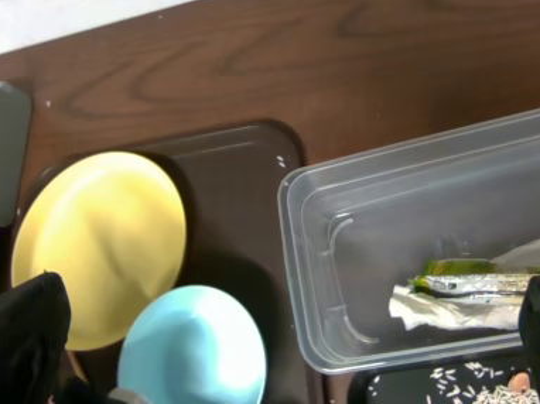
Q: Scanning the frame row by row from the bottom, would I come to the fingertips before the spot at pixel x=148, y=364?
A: No.
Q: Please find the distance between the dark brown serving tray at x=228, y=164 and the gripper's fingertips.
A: I'd put it at 36.1 cm.
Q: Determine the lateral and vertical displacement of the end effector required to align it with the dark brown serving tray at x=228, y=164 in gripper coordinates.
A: It's 6.1 cm left and 13.1 cm down.
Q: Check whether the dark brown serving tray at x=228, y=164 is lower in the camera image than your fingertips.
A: No.
